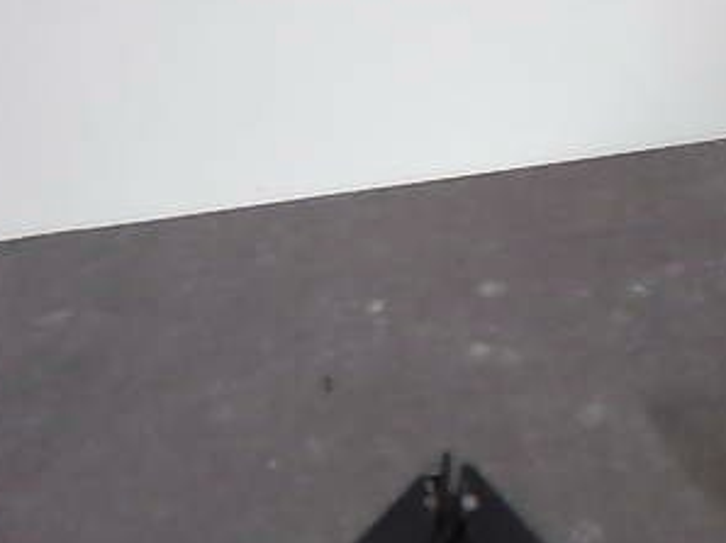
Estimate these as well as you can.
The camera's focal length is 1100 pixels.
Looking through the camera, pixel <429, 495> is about 12 centimeters away.
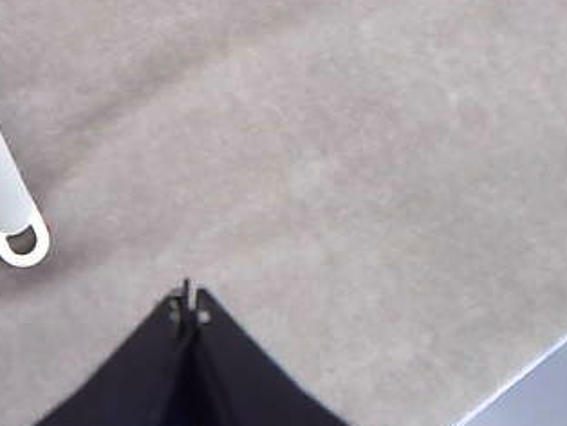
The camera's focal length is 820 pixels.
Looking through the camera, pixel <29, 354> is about 29 centimeters away.
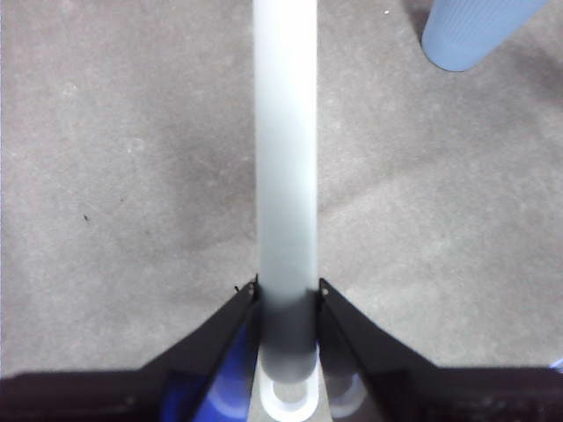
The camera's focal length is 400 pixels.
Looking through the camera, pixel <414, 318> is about 30 centimeters away.
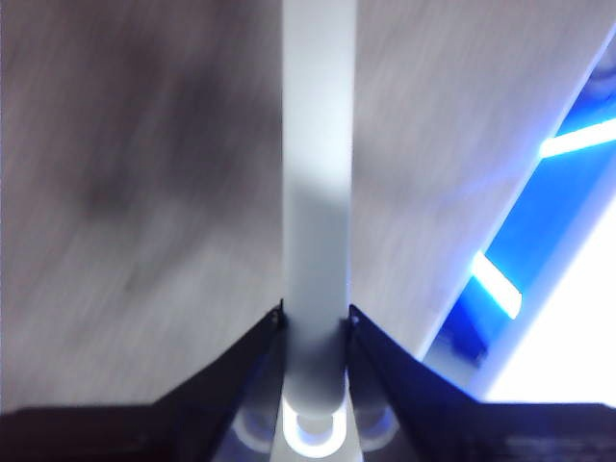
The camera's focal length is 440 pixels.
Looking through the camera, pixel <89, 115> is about 22 centimeters away.
